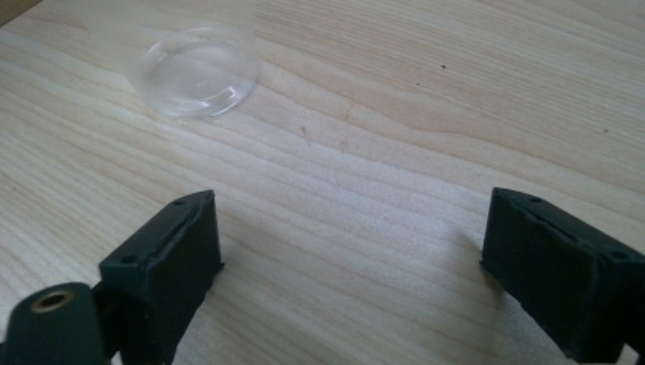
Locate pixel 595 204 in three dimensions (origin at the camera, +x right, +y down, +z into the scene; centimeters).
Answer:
(9.2, 0.7, 11.0)

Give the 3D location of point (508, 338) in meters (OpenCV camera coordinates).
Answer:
(0.052, 0.043, 0.091)

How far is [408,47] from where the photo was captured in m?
0.147

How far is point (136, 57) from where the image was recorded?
14.5 centimetres

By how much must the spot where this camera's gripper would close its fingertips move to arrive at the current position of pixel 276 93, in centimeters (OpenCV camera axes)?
(-2.7, -4.3, 2.2)

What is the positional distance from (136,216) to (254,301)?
0.050 meters

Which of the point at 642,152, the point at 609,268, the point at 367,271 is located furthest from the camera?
the point at 642,152

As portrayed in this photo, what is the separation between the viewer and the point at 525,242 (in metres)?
0.072

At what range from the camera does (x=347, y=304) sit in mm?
95

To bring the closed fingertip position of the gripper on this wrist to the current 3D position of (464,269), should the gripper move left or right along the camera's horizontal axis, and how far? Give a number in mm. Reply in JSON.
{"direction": "right", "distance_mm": 35}

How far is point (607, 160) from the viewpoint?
11.9 cm

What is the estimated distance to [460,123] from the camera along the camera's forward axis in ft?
0.416

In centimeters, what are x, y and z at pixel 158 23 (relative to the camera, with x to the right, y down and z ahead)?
(-7.8, -7.6, 15.6)

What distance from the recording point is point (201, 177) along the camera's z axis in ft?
0.381

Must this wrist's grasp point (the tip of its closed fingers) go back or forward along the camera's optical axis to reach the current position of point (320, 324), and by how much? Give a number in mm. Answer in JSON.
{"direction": "back", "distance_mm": 19}

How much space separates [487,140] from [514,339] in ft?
0.223

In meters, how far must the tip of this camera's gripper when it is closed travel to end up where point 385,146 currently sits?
0.026

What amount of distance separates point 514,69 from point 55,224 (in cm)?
18.4

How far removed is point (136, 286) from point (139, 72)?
11.7 cm

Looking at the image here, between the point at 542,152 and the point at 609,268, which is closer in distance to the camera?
the point at 609,268

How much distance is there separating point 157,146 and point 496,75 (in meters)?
0.140

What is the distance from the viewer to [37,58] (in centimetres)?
14.5

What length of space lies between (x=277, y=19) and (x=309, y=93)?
0.165 ft

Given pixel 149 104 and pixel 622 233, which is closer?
pixel 622 233

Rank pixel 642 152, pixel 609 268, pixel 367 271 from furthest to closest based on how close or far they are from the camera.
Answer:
pixel 642 152
pixel 367 271
pixel 609 268

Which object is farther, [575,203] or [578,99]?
[578,99]

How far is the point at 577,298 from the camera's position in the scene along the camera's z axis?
6.0cm
